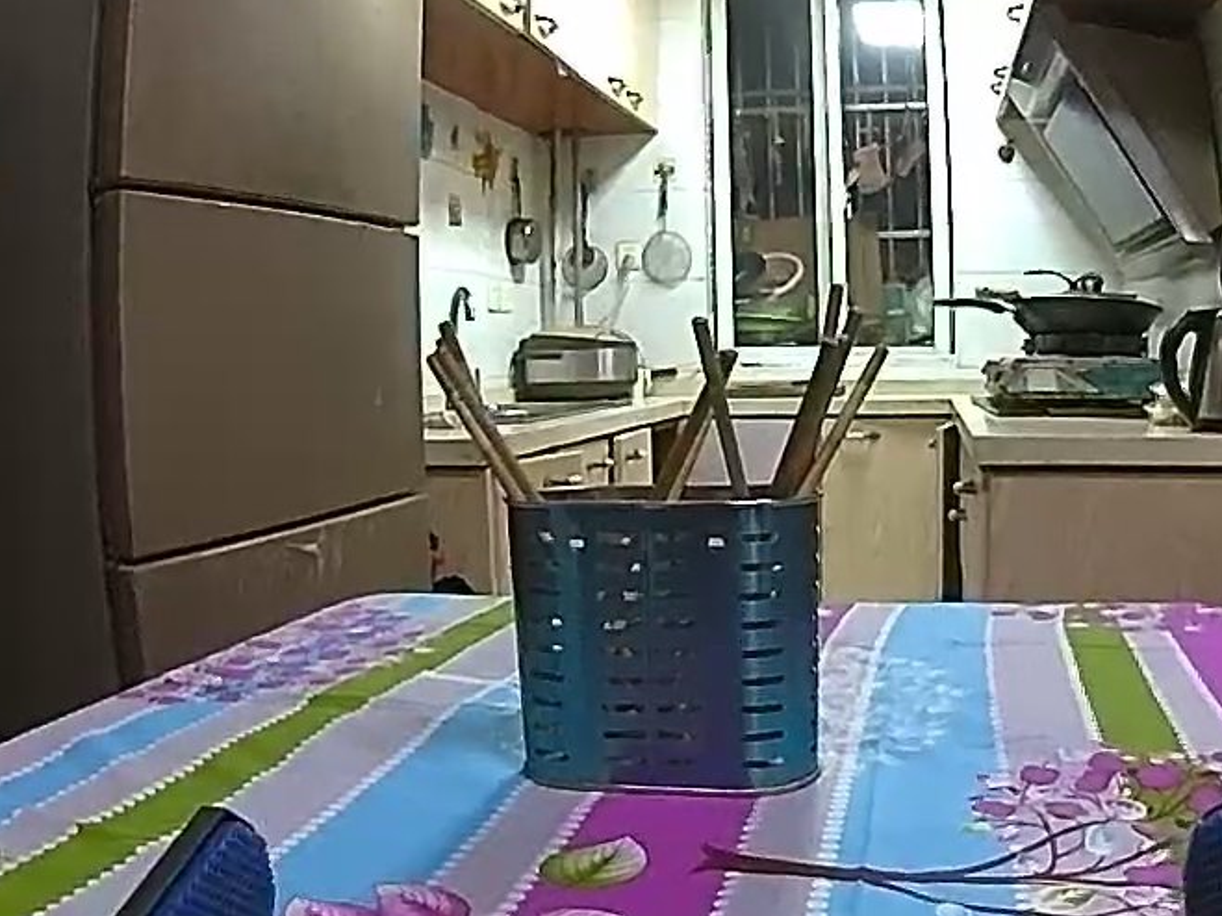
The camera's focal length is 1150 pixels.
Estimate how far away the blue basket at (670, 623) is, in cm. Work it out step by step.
Real span ≈ 14.2 cm
Opposite edges: (518, 639), (816, 639)
Apparent span = 816 - 518 = 298 px
Depth = focal length * real span / apparent span = 1150 * 14.2 / 298 = 54.8 cm
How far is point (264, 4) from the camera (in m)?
1.082
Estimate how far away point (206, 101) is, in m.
1.011
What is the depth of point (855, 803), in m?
0.505
